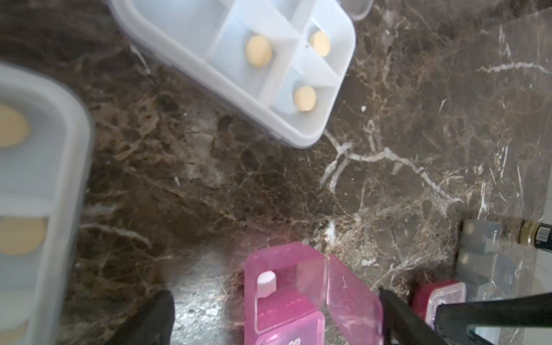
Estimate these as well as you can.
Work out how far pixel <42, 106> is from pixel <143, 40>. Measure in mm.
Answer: roughly 34mm
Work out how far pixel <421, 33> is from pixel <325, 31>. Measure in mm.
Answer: roughly 107mm
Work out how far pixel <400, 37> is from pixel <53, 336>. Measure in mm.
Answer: roughly 229mm
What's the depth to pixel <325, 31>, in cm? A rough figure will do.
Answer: roughly 12cm
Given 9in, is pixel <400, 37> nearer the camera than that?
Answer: yes
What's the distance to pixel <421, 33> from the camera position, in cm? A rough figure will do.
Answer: roughly 17cm
